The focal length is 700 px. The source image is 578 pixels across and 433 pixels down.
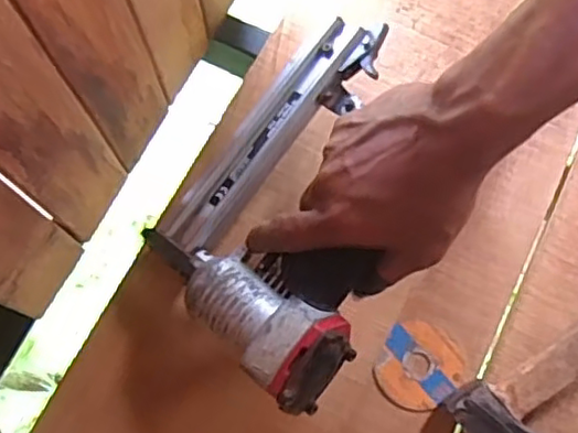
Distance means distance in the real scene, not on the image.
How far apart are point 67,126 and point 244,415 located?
9.06 inches

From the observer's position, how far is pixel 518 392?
474mm

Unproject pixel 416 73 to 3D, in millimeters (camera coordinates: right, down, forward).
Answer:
(101, -114, 552)

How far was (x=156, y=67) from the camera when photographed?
519 mm

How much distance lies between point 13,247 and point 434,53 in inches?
13.64

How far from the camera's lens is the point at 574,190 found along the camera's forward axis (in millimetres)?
538

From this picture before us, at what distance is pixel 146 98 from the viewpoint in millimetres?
526

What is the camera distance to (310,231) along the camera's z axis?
408 millimetres

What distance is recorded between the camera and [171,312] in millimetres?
503

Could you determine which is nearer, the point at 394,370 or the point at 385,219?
the point at 385,219

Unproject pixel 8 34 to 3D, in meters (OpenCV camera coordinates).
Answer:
(-0.139, -0.090, 0.342)

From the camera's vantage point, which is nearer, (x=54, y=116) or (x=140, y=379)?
(x=54, y=116)

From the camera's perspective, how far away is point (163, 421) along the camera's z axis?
0.480 metres

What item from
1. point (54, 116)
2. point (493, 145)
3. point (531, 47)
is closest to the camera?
point (531, 47)

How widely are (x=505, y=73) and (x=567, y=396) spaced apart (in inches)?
10.45

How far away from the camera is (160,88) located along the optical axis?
1.775ft

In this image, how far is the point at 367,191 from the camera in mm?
387

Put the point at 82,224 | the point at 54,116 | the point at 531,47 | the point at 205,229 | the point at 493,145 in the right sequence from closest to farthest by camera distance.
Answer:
the point at 531,47 < the point at 493,145 < the point at 54,116 < the point at 205,229 < the point at 82,224

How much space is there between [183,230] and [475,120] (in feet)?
0.712

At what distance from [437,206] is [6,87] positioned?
0.783 ft

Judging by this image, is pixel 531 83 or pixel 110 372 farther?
pixel 110 372

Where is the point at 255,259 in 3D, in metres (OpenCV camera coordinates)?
(-0.022, 0.028, 0.455)

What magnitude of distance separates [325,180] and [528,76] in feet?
0.408
